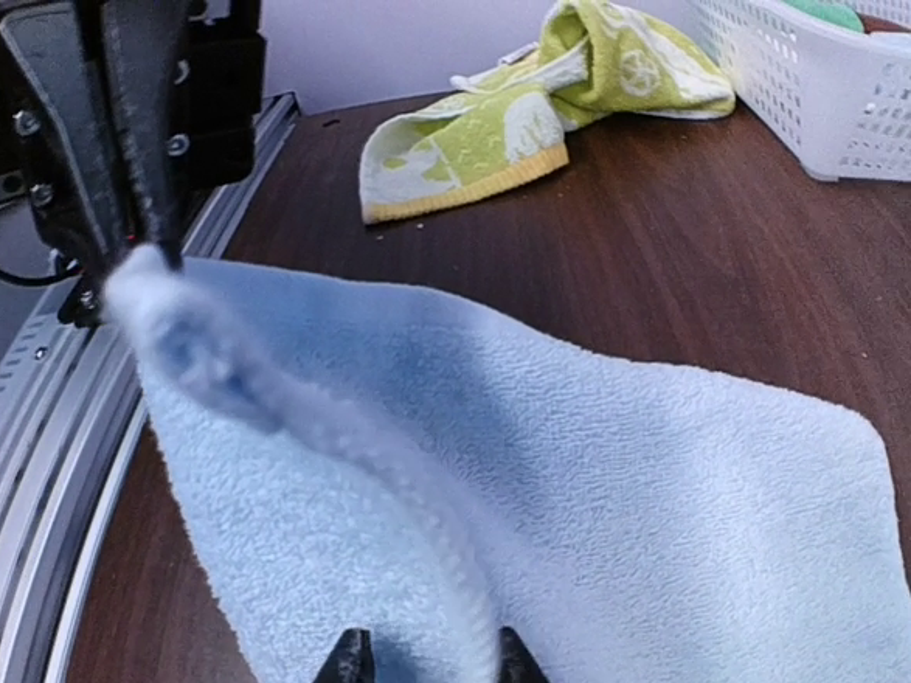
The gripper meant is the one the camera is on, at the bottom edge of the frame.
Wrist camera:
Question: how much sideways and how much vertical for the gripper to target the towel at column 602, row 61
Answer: Right by 0.104 m, up by 0.148 m

